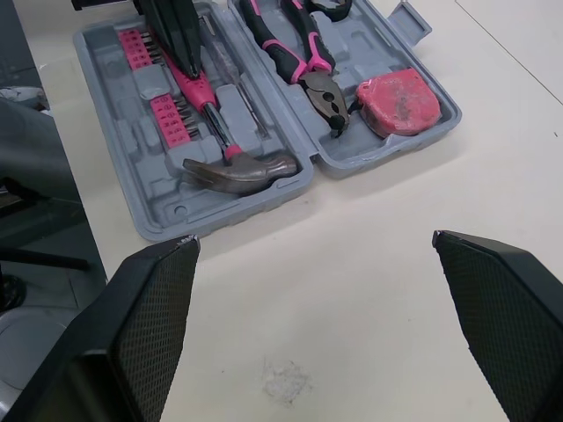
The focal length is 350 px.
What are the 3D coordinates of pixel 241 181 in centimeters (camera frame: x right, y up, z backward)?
(-2.6, 2.0, -22.1)

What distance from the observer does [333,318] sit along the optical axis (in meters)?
0.22

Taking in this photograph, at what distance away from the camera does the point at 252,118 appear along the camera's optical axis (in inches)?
10.03

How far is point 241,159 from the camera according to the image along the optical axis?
230 mm

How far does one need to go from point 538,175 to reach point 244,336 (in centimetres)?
26.0

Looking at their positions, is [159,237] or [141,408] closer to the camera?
[141,408]

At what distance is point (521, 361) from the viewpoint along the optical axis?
0.215 ft

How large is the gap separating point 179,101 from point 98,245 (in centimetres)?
11.8

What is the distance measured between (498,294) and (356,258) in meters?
0.17

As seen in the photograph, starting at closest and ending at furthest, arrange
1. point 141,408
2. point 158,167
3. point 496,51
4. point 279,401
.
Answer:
point 141,408, point 279,401, point 158,167, point 496,51

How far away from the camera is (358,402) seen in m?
0.20

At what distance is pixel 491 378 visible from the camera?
0.247ft

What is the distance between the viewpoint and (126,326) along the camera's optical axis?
59 mm

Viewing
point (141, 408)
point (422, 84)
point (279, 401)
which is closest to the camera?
point (141, 408)

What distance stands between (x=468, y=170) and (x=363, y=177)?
86mm

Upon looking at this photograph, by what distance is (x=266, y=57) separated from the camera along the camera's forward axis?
0.28 metres

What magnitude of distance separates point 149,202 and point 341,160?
0.439 feet

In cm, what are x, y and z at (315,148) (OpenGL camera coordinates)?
(2.3, 4.6, -24.7)

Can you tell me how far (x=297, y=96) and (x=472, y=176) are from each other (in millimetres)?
150

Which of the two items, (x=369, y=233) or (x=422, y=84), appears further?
(x=422, y=84)

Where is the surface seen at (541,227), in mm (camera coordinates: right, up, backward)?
(193, -11, -255)

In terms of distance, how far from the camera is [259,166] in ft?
0.76

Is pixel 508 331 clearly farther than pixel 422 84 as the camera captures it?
No
